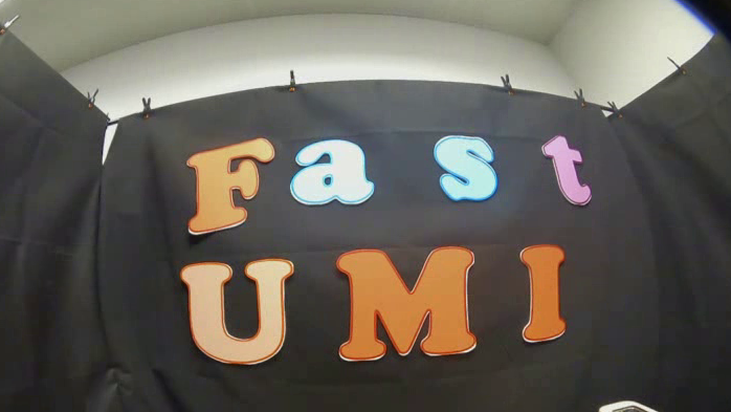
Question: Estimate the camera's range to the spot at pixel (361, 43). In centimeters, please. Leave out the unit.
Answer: 191.4

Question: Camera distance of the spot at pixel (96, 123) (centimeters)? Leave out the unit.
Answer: 87.5

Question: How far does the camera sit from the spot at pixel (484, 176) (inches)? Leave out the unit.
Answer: 39.0

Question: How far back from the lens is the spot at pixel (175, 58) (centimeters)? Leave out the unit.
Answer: 189.5

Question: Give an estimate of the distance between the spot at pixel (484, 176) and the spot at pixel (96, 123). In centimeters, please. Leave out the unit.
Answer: 130.6

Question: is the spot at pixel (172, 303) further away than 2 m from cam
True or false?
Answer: False.

